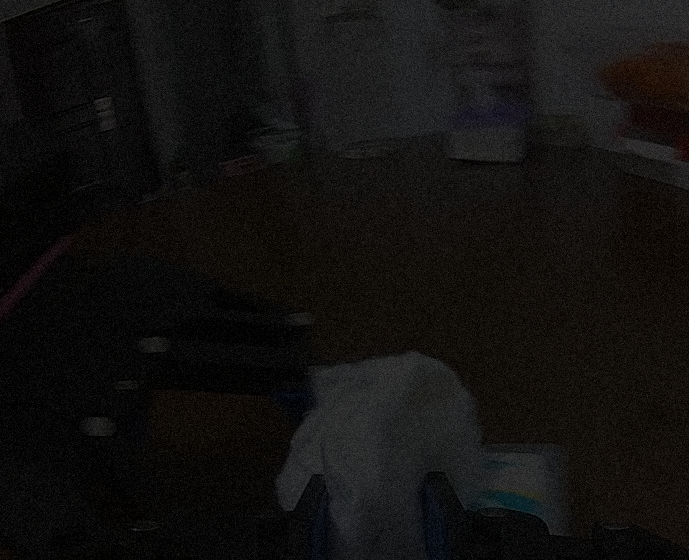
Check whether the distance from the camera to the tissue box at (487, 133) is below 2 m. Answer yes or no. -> yes
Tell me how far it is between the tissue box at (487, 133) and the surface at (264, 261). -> 0.396 m
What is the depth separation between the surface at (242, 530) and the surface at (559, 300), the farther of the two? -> 0.257 m
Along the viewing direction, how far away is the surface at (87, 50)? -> 3.794 m
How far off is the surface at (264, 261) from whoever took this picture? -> 0.506 m
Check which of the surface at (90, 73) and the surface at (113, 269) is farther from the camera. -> the surface at (90, 73)
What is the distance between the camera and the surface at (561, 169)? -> 0.681 m
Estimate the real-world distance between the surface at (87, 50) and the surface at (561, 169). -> 4.213 m
